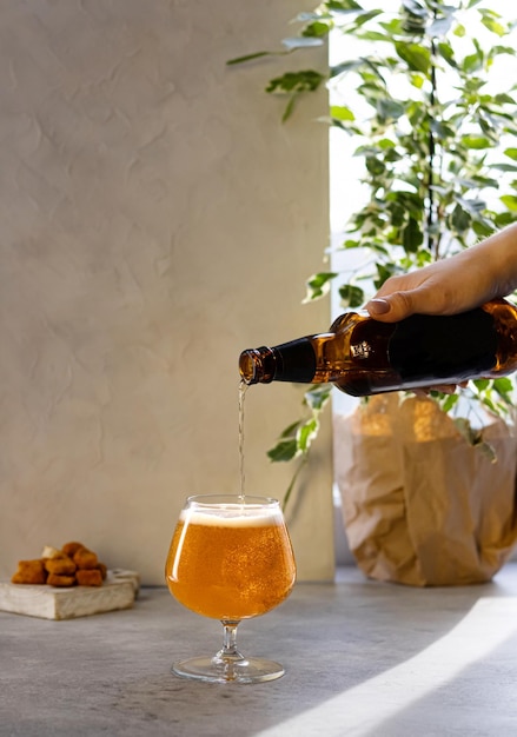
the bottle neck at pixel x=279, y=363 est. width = 1.0 in
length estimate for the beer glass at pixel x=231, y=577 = 5.5 in
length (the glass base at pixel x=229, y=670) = 3.5 in
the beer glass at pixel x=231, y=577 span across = 3.8 in
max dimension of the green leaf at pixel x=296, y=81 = 2.4 in
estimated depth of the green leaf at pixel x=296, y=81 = 64.8 in
